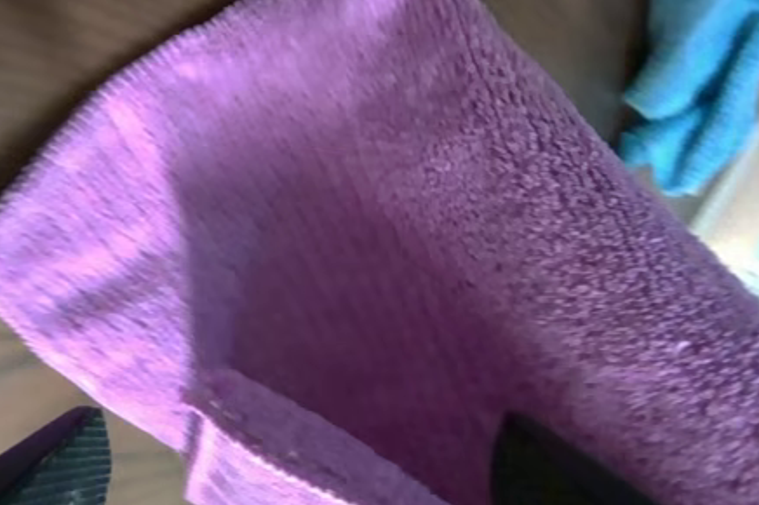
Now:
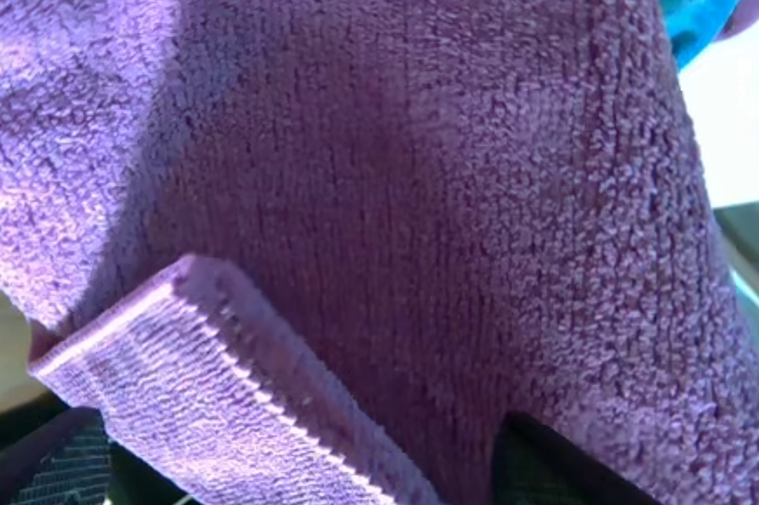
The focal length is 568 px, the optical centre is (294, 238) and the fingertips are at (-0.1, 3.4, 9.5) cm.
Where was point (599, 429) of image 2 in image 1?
[611, 401]
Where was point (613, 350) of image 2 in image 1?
[583, 325]
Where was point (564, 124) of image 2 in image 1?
[478, 164]
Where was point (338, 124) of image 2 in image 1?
[339, 231]
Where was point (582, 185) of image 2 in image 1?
[506, 203]
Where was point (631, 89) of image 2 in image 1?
[508, 120]
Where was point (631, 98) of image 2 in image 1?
[511, 126]
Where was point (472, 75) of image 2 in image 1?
[405, 158]
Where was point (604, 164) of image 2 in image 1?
[512, 181]
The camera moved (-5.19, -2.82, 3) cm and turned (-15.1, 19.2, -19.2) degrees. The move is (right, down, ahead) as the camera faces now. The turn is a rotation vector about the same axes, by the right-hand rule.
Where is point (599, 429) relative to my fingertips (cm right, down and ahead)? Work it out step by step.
Same point in image 1: (611, 401)
Lens distortion: small
With the camera's turn undone = (611, 401) rotated by (15.1, -19.2, 19.2) degrees = (351, 291)
Parallax in x = 351 - 599 = -248 px
Pixels from centre = 351 - 294 = 57 px
Depth = (focal length * move right - pixels from centre * move ahead) / parallax = (568 * (-5.19) - 57 * 3) / (-248) = (-2947.92 - 171) / (-248) = -3118.92 / (-248) = 12.6 cm
Right of the camera = (x - centre x) * depth / focal length = (599 - 294) * 12.6 / 568 = 6.8 cm
Down from the camera = (y - centre y) * depth / focal length = (429 - 238) * 12.6 / 568 = 4.2 cm
From the fingertips = (right, down, depth) - fingertips = (6.8, 4.2, 12.6) - (-0.1, 3.4, 9.5) = (6.9, 0.8, 3.1) cm
Is that point where the fingertips would close? no
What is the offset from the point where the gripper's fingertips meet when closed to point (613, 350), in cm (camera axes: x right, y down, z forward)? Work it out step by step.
Same point in image 1: (583, 325)
Lens distortion: small
With the camera's turn undone = (583, 325) rotated by (15.1, -19.2, 19.2) degrees = (355, 225)
Parallax in x = 355 - 613 = -258 px
Pixels from centre = 355 - 294 = 61 px
Depth = (focal length * move right - pixels from centre * move ahead) / parallax = (568 * (-5.19) - 61 * 3) / (-258) = (-2947.92 - 183) / (-258) = -3130.92 / (-258) = 12.1 cm
Right of the camera = (x - centre x) * depth / focal length = (613 - 294) * 12.1 / 568 = 6.8 cm
Down from the camera = (y - centre y) * depth / focal length = (350 - 238) * 12.1 / 568 = 2.4 cm
From the fingertips = (right, down, depth) - fingertips = (6.8, 2.4, 12.1) - (-0.1, 3.4, 9.5) = (6.9, -1.0, 2.6) cm
Is that point where the fingertips would close? no
